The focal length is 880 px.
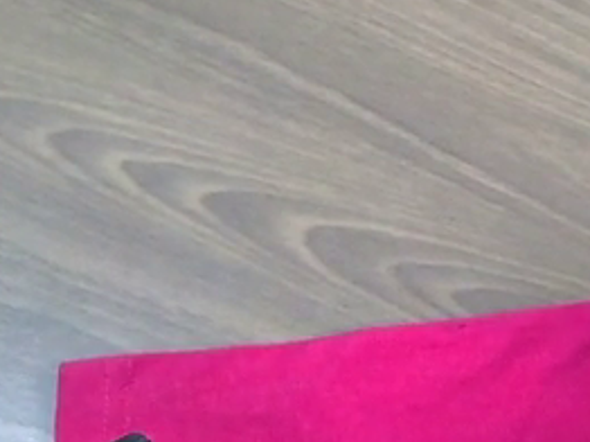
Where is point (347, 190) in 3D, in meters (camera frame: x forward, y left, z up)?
(0.320, -0.019, 0.010)

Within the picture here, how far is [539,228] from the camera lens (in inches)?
13.03

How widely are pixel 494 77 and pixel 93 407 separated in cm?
19.6

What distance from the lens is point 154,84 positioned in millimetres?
319

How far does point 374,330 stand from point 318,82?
0.095 metres

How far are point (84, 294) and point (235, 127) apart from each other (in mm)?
78

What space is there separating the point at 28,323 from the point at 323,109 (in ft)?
0.413

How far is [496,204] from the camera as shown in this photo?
33.1 centimetres

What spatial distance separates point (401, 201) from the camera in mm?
323

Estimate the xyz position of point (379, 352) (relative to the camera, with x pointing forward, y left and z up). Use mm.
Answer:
(297, -29, -45)

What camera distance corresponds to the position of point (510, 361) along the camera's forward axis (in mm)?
305

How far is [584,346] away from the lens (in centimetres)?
31.4

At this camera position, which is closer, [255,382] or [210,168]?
[255,382]

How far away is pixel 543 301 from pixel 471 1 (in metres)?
0.127

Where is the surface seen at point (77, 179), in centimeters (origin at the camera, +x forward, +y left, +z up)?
(30.0, 6.8, 1.2)

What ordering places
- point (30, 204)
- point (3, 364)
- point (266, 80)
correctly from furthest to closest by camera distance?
point (266, 80) → point (30, 204) → point (3, 364)

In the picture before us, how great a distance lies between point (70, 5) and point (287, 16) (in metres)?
0.074

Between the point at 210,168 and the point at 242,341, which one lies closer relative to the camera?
the point at 242,341

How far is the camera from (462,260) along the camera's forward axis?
1.046 ft

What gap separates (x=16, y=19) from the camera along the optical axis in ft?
1.040

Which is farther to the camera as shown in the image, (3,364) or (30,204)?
(30,204)

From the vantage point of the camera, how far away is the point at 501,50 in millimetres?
358

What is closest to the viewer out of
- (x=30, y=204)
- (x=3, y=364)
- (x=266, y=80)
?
(x=3, y=364)
